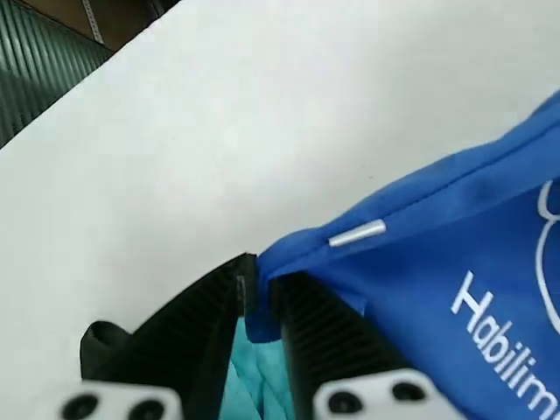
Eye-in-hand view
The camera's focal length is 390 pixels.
**Question:** Looking at this photo, what's the depth of the spot at (38, 88)? (Unit: centimeters)
**Answer:** About 90.5 cm from the camera.

**Question:** closer to camera: the spot at (544, 231) or the spot at (172, 117)?
**Answer:** The spot at (544, 231) is in front.

**Question:** What's the depth to the spot at (122, 137)? (Unit: centimeters)
**Answer:** 34.7 cm, roughly.

**Question:** What's the distance to the spot at (381, 383) from the camera position? (Unit: centimeters)
**Answer:** 7.6 cm from the camera.

**Question:** From this vantage point, how far off is the spot at (297, 101)? (Unit: centimeters)
**Answer:** 28.4 cm or so.

**Question:** Say whether the spot at (199, 213) is located less than 16 cm from the camera that shot this. (Y/N)
**Answer:** N

